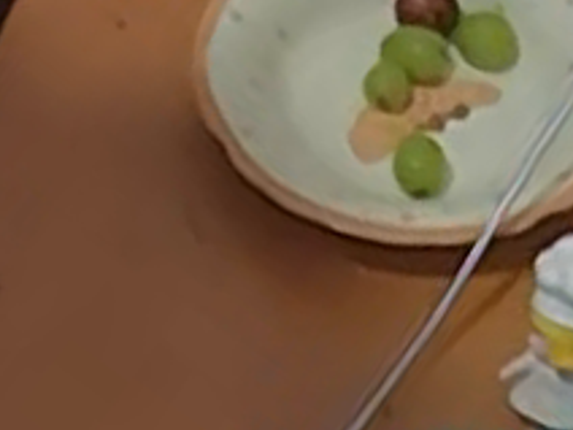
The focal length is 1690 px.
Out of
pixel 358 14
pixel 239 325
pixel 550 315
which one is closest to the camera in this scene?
pixel 550 315

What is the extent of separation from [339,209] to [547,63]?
0.496 ft

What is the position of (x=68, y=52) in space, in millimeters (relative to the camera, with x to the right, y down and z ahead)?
(-107, -81, 852)

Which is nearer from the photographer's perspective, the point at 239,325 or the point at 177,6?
the point at 239,325

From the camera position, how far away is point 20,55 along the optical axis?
2.803 feet

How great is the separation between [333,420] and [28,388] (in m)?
0.135

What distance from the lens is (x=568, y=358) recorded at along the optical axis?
2.247 ft

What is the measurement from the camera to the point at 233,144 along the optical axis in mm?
779

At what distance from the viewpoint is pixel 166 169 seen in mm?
790

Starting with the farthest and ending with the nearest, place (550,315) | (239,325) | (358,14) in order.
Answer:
(358,14)
(239,325)
(550,315)

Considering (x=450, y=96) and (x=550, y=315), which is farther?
(x=450, y=96)

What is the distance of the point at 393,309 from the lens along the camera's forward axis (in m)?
0.752

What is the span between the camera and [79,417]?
0.761 metres

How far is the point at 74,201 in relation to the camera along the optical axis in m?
0.790

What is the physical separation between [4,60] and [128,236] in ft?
0.434

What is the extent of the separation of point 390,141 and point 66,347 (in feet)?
0.584

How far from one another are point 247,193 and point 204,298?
0.051m

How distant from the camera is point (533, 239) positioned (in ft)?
2.412

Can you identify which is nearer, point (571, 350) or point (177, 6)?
point (571, 350)

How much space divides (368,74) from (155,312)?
0.160 m

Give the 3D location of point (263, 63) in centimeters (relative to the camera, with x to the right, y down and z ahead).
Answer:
(-1.1, -7.3, 82.2)

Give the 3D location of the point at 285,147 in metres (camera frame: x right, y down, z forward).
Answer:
(-0.001, -0.031, 0.785)

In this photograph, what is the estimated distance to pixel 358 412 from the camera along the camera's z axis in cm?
74.7
